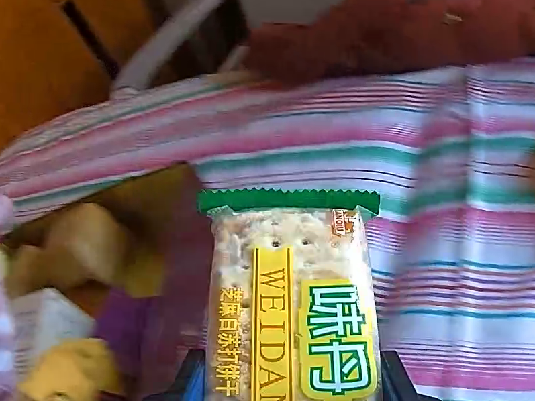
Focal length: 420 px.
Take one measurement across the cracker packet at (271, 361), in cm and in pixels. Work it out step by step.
Real size ~ 4.7 cm
Opposite edges: (207, 360), (379, 363)
Size in pixels = sqrt((379 - 207)**2 + (363 - 360)**2) = 172 px
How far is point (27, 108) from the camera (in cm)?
88.8
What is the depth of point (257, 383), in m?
0.105
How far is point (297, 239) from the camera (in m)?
0.128
